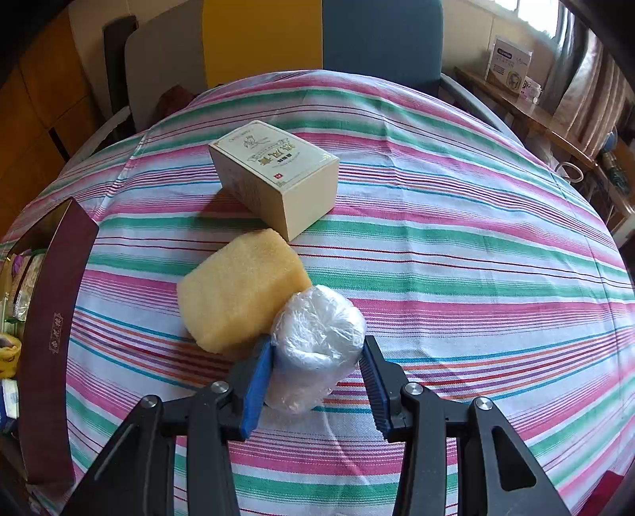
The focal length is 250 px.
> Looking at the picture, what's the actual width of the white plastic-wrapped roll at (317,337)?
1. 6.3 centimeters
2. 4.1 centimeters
2. 4.1 centimeters
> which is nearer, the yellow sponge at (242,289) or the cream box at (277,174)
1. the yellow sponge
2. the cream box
1. the yellow sponge
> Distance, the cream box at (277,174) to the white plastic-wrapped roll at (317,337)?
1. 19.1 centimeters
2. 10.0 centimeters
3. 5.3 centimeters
2. 10.0 centimeters
